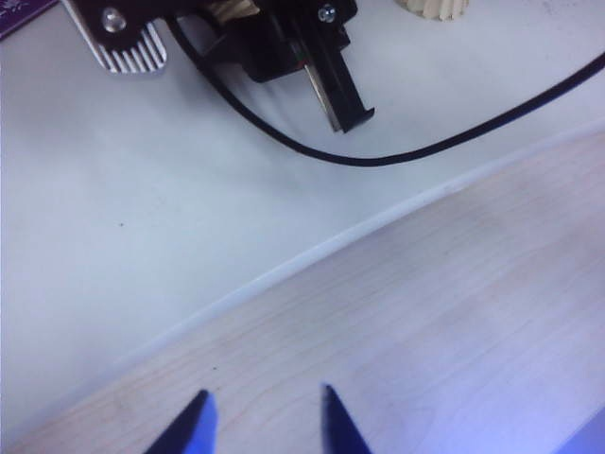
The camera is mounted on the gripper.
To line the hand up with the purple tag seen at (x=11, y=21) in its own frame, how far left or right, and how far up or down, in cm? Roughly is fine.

17 cm to the left, 6 cm up

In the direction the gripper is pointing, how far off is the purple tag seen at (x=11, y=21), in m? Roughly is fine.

0.21 m

